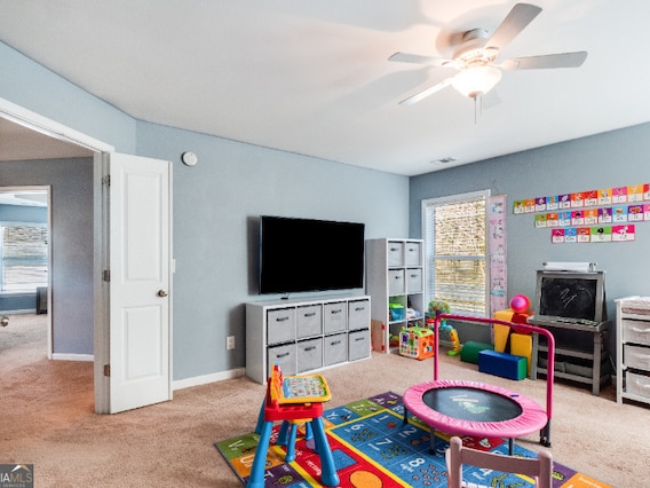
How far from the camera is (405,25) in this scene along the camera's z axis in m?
1.95

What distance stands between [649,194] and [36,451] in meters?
5.29

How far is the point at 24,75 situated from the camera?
2.27 m

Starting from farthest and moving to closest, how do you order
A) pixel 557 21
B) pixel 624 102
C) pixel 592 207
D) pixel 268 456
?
pixel 592 207 > pixel 624 102 > pixel 268 456 > pixel 557 21

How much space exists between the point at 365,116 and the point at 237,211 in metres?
1.65

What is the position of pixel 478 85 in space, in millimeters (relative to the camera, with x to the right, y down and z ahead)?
(839, -864, 2008)

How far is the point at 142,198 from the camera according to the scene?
311 centimetres

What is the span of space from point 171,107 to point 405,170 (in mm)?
3301

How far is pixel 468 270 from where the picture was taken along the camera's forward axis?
4931 mm

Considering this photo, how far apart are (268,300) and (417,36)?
2.94 meters

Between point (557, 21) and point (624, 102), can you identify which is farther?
point (624, 102)

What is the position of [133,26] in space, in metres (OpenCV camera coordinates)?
(-1.02, -1.16, 1.99)

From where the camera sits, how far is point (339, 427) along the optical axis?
105 inches

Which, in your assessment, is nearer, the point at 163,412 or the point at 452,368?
the point at 163,412

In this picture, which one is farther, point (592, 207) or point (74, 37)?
point (592, 207)

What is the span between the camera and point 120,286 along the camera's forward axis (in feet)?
9.80

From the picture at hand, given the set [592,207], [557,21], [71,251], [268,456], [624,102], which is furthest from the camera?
[71,251]

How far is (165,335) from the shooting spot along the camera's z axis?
321 cm

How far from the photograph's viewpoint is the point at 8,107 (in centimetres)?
210

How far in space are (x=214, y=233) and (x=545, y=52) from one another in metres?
3.08

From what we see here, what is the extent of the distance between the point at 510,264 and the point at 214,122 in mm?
3663

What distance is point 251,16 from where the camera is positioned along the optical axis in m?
1.89

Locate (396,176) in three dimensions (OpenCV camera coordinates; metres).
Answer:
(1.08, -1.01, 5.56)
